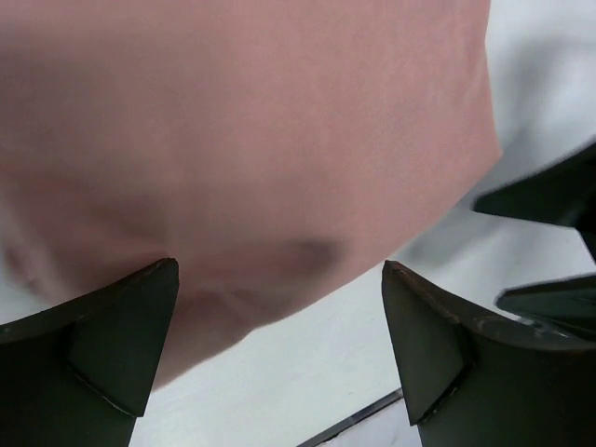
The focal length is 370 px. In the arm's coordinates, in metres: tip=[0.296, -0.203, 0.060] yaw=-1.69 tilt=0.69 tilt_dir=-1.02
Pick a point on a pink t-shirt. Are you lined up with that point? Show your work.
Pink t-shirt: pixel (264, 143)
Spot straight below the gripper: (245, 237)
Gap right in the picture ≈ 0.014 m
Gap up in the picture ≈ 0.042 m
Picture right, in the arm's axes = (cos(yaw), sin(yaw)) = (cos(-1.69), sin(-1.69)) = (-0.119, -0.993)
Picture up, in the arm's axes = (-sin(yaw), cos(yaw)) = (0.993, -0.119)
Move = gap right × picture right + gap up × picture up = 0.014 × (-0.119, -0.993) + 0.042 × (0.993, -0.119) = (0.040, -0.019) m
Goal = tip + move = (0.296, -0.203) + (0.040, -0.019) = (0.336, -0.222) m
Distance to move = √(0.040² + (-0.019)²) = 0.044 m
Lined up (within 0.02 m)? 0.044 ≥ 0.02, so no
